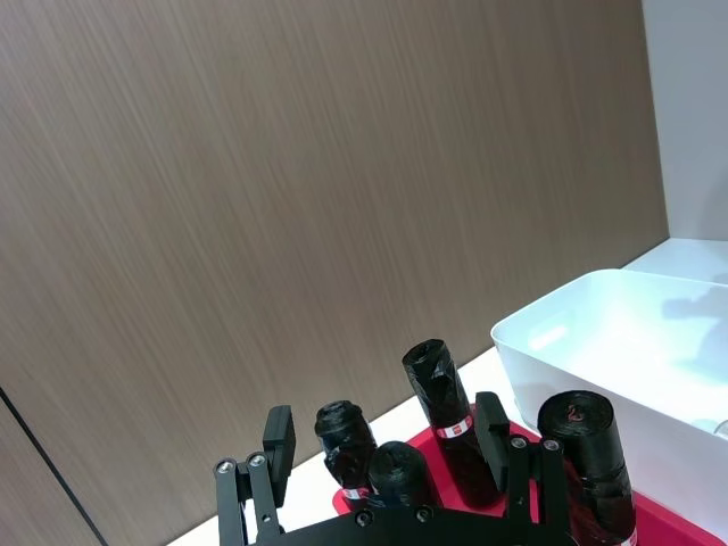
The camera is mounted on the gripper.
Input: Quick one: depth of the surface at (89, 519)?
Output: ~47.1 cm
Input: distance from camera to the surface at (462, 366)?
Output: ~66.8 cm
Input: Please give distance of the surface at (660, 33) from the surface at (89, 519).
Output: ~103.6 cm
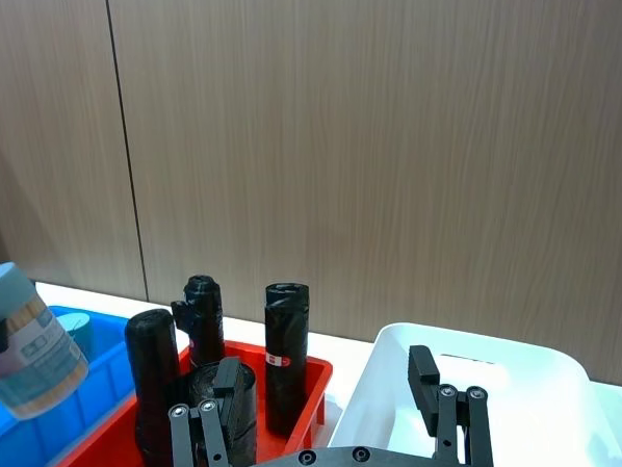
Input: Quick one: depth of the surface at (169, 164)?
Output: ~65.1 cm
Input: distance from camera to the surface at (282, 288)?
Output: ~43.4 cm
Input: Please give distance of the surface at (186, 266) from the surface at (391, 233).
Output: ~35.2 cm
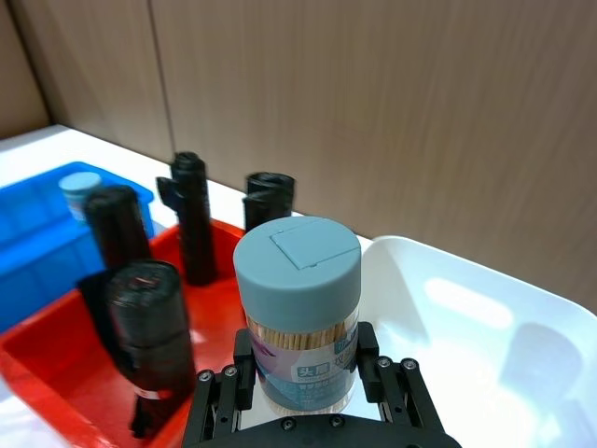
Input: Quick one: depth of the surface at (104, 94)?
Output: ~70.8 cm
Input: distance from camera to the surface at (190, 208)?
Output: ~38.6 cm
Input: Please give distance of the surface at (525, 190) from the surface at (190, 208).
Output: ~36.2 cm
